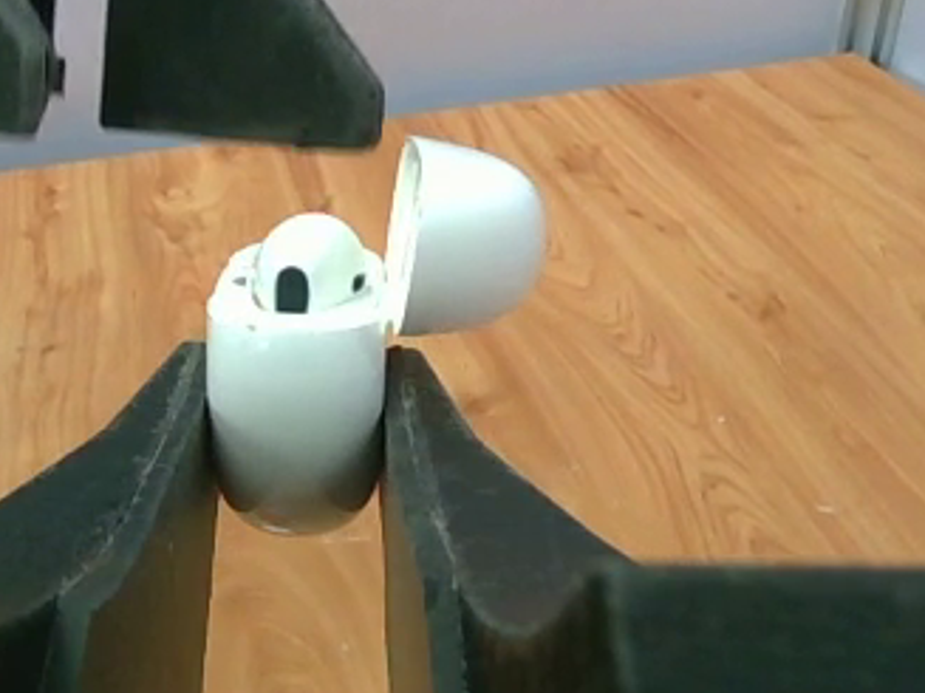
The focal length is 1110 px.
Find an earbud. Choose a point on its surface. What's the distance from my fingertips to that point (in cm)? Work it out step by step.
Where the fingertips would meet: at (303, 375), depth ~ 14.9 cm
Earbud: at (312, 258), depth ~ 12.3 cm
Ahead = object depth - fingertip depth = 12.3 - 14.9 = -2.6 cm
Right of the fingertips ~ 0.2 cm
Down from the fingertips ~ -1.6 cm
Distance = sqrt(ahead**2 + right**2 + down**2) = sqrt((-2.6)**2 + 0.2**2 + (-1.6)**2) = 3.1 cm
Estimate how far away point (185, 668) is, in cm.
10.9
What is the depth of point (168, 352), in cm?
57.5
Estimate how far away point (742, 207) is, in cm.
66.9
